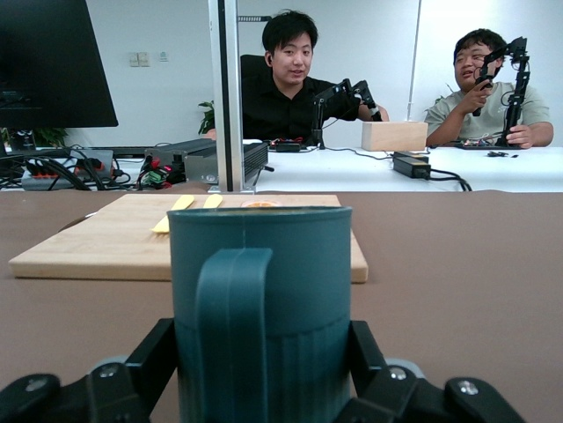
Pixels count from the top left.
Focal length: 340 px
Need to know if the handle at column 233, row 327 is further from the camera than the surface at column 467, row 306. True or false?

false

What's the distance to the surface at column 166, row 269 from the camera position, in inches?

12.1 in.

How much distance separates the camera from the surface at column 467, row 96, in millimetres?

Maybe 1194 mm.

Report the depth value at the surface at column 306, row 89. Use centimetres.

About 132.5 cm.

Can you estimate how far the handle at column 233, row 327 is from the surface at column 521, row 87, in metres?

About 1.391 m, straight-line.

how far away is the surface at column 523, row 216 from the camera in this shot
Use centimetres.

The camera is 47.9 cm from the surface at column 523, row 216.

